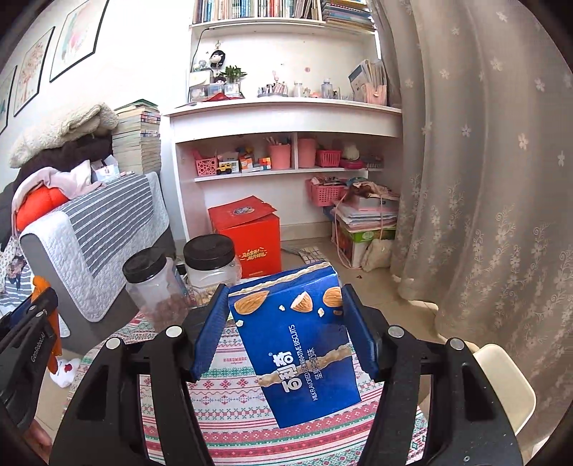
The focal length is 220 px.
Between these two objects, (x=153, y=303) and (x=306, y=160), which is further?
(x=306, y=160)

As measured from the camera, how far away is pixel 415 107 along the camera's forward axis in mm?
595

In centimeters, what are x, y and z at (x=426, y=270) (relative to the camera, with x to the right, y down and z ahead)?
(50.4, 13.0, 67.8)

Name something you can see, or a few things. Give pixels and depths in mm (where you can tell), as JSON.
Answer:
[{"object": "white chair", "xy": [501, 380]}, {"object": "peel", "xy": [40, 288]}, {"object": "blue biscuit box", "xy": [304, 348], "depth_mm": 106}]

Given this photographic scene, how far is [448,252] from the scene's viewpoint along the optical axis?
618 mm

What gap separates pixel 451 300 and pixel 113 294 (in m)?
1.06

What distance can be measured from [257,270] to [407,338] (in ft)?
2.98

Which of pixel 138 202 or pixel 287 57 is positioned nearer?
pixel 138 202

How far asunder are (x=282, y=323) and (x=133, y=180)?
89.7 cm

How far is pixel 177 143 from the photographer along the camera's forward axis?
0.67 m

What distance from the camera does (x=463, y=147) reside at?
0.47m

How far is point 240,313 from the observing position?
0.10 m

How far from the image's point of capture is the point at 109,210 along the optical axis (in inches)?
21.48

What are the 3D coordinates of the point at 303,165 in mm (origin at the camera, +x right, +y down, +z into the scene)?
(83, -336, 1042)

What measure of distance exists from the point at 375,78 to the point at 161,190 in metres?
1.27

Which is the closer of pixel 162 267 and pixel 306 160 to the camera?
pixel 162 267

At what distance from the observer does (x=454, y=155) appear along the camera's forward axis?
50.8cm

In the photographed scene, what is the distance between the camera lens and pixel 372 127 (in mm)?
750
